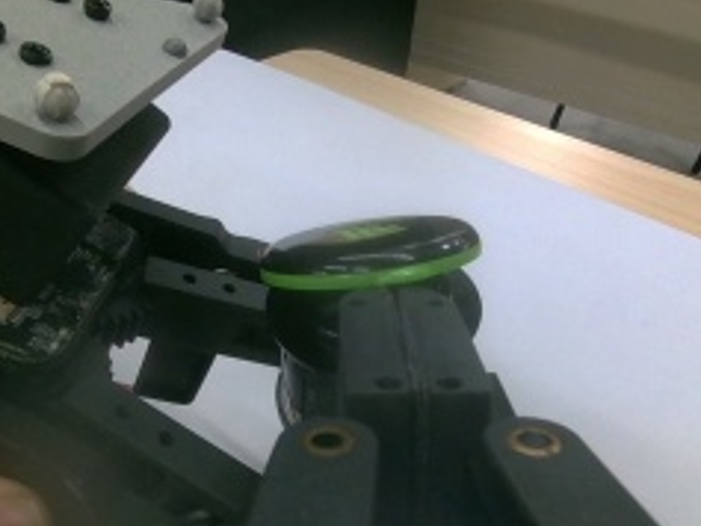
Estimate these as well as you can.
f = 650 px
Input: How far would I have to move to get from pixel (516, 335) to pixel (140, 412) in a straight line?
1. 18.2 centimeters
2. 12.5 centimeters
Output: 1
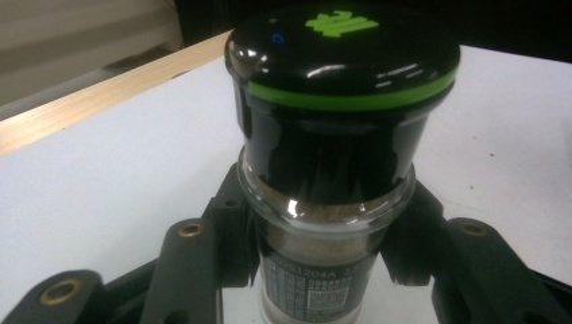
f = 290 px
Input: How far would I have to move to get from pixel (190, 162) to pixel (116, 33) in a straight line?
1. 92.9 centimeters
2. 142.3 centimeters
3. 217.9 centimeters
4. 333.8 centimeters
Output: 2
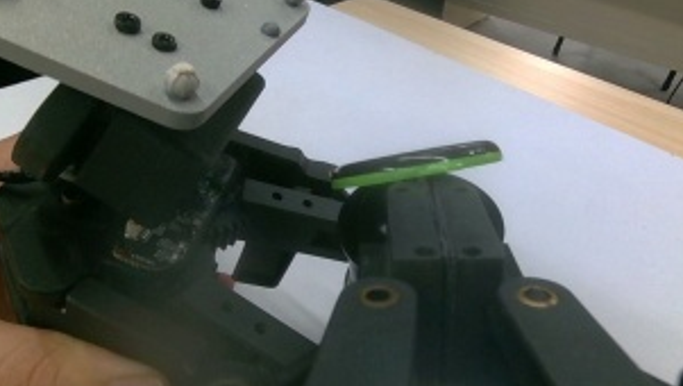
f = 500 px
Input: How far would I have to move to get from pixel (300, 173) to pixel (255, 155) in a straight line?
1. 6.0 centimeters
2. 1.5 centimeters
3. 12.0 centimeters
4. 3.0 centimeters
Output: 2
